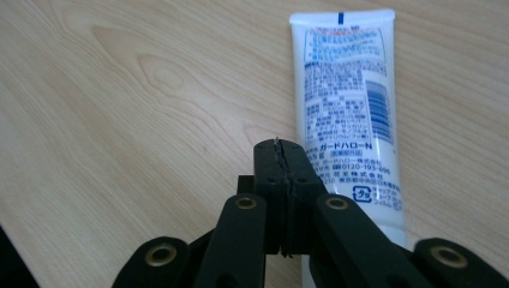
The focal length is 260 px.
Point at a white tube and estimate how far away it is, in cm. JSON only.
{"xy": [343, 40], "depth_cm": 14.9}
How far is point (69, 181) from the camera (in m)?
0.156
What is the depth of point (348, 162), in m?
0.119
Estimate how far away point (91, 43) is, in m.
0.197
